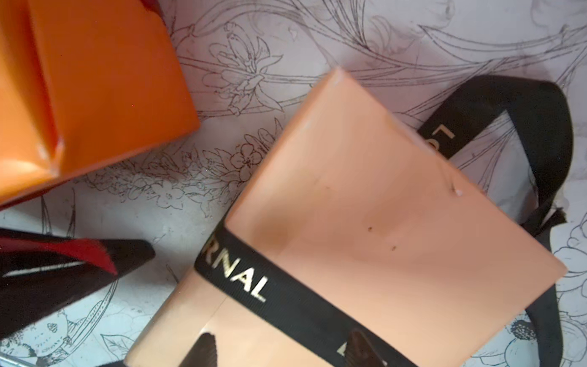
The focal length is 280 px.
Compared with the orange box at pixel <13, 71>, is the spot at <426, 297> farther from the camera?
yes

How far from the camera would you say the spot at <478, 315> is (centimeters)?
The depth is 13.2 centimeters.

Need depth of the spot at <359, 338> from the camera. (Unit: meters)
Roughly 0.089 meters.

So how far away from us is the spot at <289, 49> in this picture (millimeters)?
It's about 162 millimeters away.

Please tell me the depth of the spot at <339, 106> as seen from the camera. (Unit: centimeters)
Around 10.9 centimeters.

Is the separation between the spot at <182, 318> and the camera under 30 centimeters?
yes

